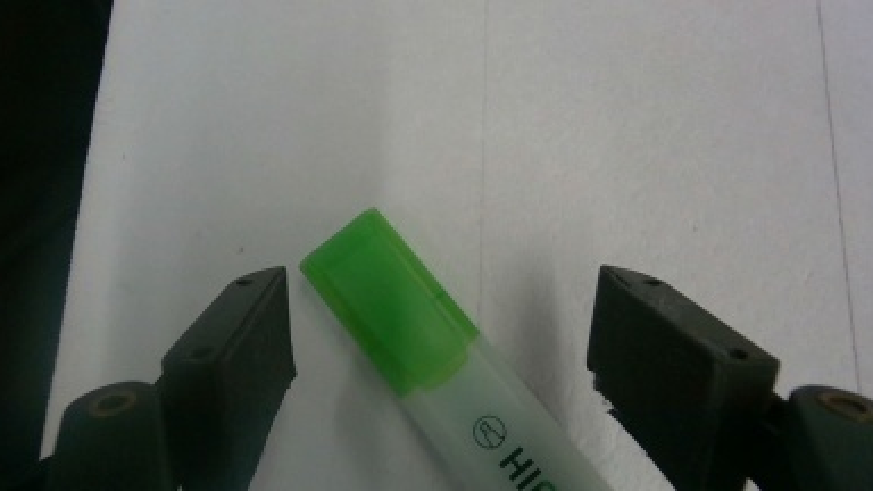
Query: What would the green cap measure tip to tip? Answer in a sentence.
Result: The physical length of the green cap comes to roughly 1.6 in.
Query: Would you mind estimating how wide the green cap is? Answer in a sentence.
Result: The width of the green cap is 0.9 in.
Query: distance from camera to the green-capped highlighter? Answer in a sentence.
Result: In this image, the depth of the green-capped highlighter is roughly 4.2 in.
